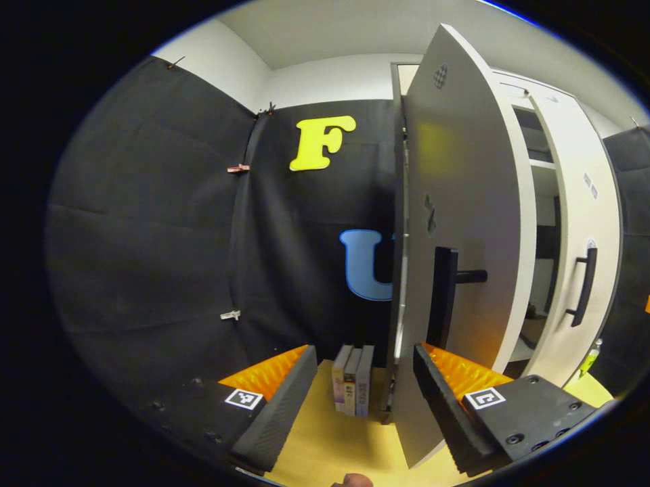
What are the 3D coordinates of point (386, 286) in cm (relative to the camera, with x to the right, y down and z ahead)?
(24.1, 19.4, 81.3)

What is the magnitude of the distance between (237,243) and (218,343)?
1.627ft

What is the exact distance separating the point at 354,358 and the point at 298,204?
0.696m

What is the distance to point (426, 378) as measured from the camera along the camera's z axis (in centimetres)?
9.1

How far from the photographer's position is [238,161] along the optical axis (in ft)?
2.952

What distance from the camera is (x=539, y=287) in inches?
16.38

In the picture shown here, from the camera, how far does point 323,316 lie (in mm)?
894

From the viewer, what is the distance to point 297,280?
91.3cm

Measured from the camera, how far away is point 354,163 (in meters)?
0.839

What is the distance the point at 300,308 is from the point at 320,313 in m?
0.094

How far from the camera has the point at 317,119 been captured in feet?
2.889

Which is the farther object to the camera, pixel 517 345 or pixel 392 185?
pixel 392 185

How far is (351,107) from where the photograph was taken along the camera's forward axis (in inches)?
33.06

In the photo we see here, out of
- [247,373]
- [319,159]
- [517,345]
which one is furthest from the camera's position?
[319,159]

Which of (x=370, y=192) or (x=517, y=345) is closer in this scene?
(x=517, y=345)

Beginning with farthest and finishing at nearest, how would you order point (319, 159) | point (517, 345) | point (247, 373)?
1. point (319, 159)
2. point (517, 345)
3. point (247, 373)

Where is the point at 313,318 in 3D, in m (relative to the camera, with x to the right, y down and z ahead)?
(-0.062, 0.376, 0.906)

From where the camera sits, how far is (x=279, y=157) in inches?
36.25

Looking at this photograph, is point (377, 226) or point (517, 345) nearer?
point (517, 345)

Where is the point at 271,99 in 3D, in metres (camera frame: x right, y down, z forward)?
(-0.366, -0.940, 0.970)

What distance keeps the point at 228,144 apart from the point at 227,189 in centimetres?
23.7

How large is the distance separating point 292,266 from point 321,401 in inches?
24.62

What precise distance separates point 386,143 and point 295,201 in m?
0.478
